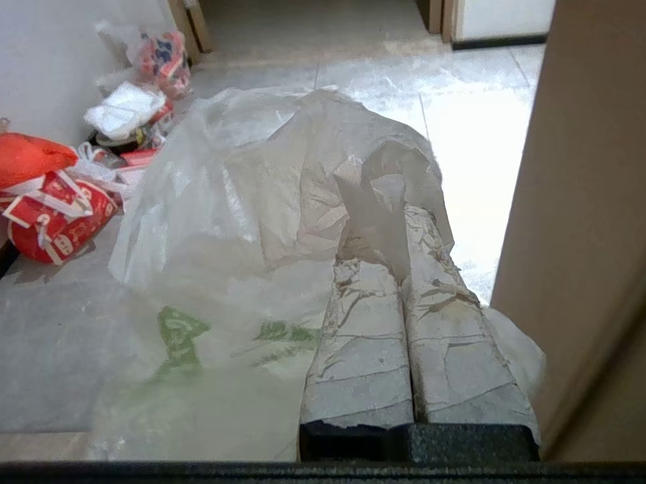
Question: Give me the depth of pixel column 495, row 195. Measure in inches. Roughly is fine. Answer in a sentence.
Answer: Pixel column 495, row 195 has a depth from the camera of 46 inches.

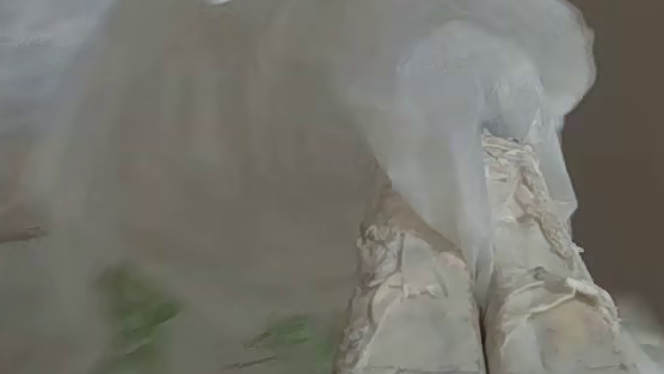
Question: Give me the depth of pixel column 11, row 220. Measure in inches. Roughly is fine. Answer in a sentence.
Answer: Pixel column 11, row 220 has a depth from the camera of 48 inches.

